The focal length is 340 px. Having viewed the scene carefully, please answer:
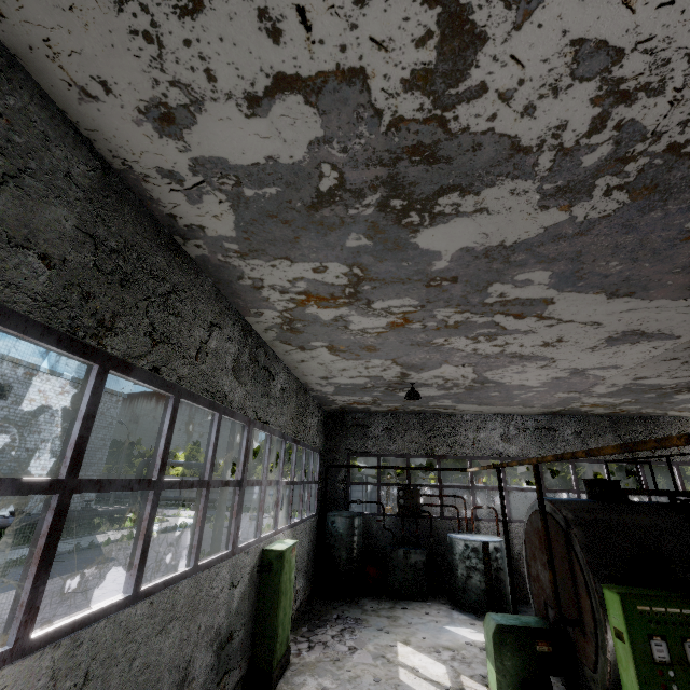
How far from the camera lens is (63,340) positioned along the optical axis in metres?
3.05

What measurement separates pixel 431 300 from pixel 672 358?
22.0 feet

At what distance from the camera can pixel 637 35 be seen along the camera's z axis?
238 centimetres

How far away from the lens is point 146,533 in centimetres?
407

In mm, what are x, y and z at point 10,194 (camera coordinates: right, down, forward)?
(-2521, -1132, 2598)

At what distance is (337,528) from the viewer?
1311 cm

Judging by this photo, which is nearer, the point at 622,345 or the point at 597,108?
the point at 597,108

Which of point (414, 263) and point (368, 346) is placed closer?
point (414, 263)

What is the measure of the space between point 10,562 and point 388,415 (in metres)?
17.7

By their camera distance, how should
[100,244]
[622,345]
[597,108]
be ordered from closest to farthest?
[597,108]
[100,244]
[622,345]

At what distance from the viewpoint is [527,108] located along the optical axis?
9.43ft

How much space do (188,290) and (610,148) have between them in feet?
16.8

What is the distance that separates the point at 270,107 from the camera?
9.64ft

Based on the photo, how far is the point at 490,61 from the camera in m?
2.57

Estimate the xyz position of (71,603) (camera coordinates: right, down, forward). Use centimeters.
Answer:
(-897, 848, 1133)

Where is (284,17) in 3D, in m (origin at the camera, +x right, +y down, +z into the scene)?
(-0.42, -2.24, 2.36)

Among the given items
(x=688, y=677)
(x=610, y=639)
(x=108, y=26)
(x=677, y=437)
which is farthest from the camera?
(x=610, y=639)

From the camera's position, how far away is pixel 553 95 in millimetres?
2771

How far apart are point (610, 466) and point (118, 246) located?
4869cm

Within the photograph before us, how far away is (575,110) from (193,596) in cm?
724

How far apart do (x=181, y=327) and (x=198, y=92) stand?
9.35 ft

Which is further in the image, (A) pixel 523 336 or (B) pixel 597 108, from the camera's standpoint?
(A) pixel 523 336

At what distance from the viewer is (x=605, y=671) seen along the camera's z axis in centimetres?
577
